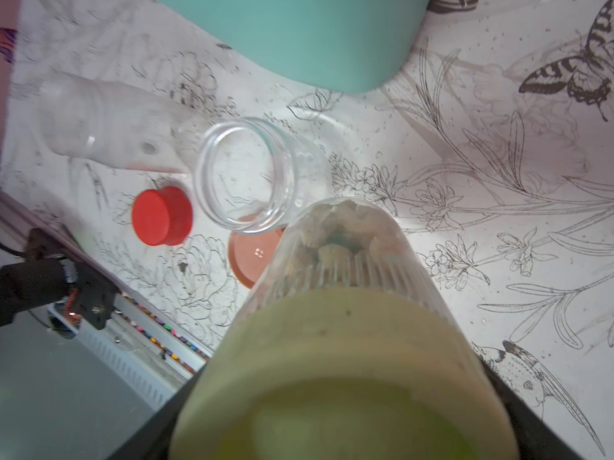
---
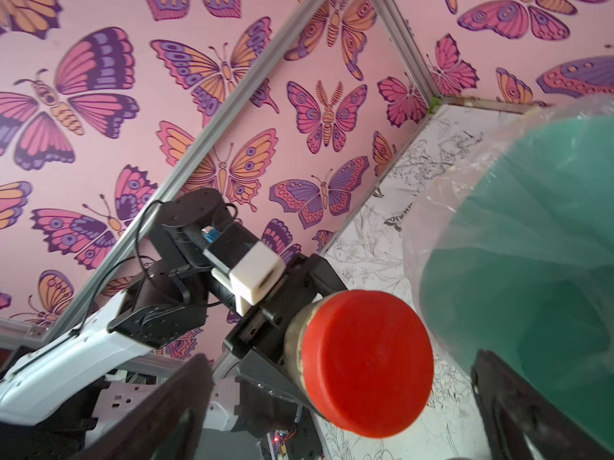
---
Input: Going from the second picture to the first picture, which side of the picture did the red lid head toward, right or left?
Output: left
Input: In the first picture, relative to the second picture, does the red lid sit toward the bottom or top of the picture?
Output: top
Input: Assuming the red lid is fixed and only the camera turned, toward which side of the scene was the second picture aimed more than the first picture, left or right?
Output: left
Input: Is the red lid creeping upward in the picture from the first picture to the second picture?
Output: no
